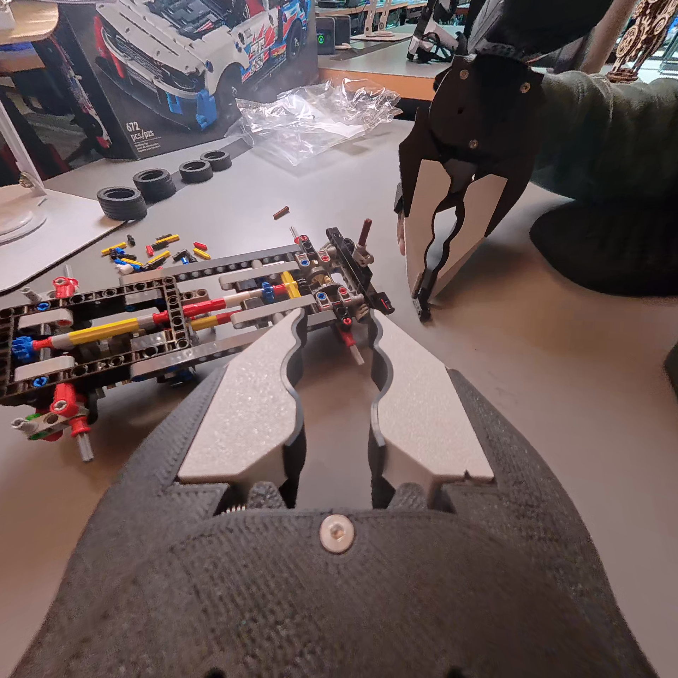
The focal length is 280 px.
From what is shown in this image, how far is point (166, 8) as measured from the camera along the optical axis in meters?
0.38

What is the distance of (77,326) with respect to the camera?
175mm

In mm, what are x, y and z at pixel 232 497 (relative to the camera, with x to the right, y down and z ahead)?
(-23, 35, 62)

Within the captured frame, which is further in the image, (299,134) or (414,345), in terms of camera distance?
(299,134)

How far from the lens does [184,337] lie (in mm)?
167

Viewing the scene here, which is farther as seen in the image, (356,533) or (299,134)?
(299,134)

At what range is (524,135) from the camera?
19.3 cm

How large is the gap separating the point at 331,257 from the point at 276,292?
56 millimetres

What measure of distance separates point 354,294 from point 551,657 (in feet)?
0.61

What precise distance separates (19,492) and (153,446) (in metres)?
0.16

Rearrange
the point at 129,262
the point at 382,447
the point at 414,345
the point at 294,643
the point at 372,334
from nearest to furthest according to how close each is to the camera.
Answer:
1. the point at 294,643
2. the point at 382,447
3. the point at 414,345
4. the point at 372,334
5. the point at 129,262

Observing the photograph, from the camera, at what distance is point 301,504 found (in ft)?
0.50

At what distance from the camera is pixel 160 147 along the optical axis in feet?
1.50

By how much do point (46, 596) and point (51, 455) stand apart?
0.07m

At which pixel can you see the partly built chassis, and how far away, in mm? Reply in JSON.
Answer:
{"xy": [183, 311], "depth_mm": 173}

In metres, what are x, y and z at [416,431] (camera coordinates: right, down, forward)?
(0.020, 0.024, 0.073)

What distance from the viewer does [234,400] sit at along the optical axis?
82 millimetres

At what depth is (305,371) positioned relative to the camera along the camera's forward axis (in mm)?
204
